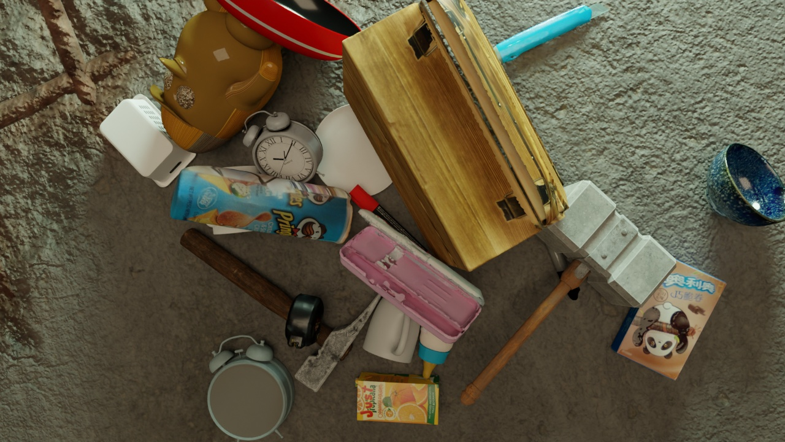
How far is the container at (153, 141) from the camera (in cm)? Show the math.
Edge pixels: (116, 107), (179, 173)
Actual span across the line of sight ≈ 13.5 cm
Span in pixels = √((179 - 116)² + (173 - 107)²) = 91 px
Focal length ≈ 560 px
Distance = focal length · actual span / span in pixels = 560 · 13.5 / 91 = 83.1 cm
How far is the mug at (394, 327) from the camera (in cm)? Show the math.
Edge pixels: (387, 300), (369, 353)
Actual span across the line of sight ≈ 7.7 cm
Span in pixels = √((387 - 369)² + (353 - 300)²) = 56 px
Distance = focal length · actual span / span in pixels = 560 · 7.7 / 56 = 77.0 cm
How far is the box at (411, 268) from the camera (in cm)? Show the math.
Edge pixels: (352, 236), (471, 322)
Actual span across the line of sight ≈ 19.1 cm
Span in pixels = √((471 - 352)² + (322 - 236)²) = 147 px
Distance = focal length · actual span / span in pixels = 560 · 19.1 / 147 = 72.8 cm
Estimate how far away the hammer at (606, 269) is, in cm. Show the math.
Edge pixels: (624, 215), (464, 404)
Actual span across the line of sight ≈ 32.4 cm
Span in pixels = √((624 - 464)² + (404 - 215)²) = 248 px
Distance = focal length · actual span / span in pixels = 560 · 32.4 / 248 = 73.2 cm
